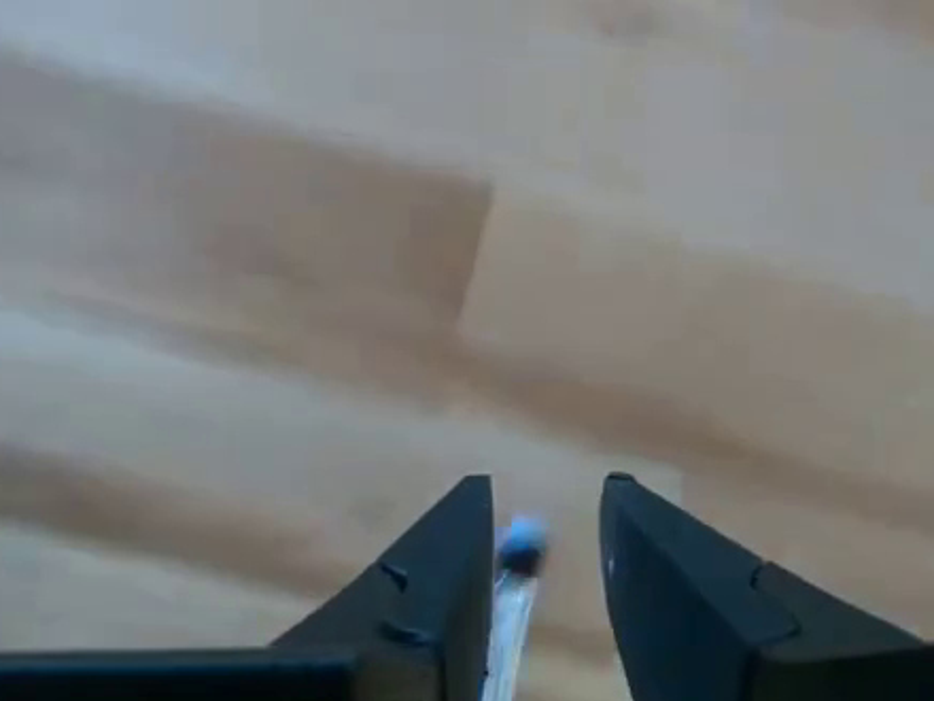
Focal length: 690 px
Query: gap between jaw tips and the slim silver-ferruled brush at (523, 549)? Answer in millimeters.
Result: About 32 mm straight-line.
